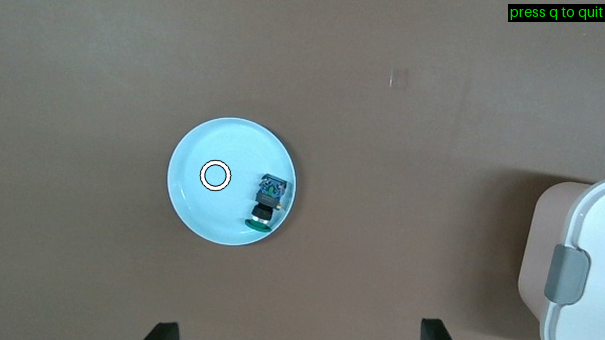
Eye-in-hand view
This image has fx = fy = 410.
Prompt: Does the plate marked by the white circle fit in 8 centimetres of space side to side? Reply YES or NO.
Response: NO

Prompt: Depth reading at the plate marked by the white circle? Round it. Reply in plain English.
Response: The camera sees the plate marked by the white circle at a depth of 60 centimetres.

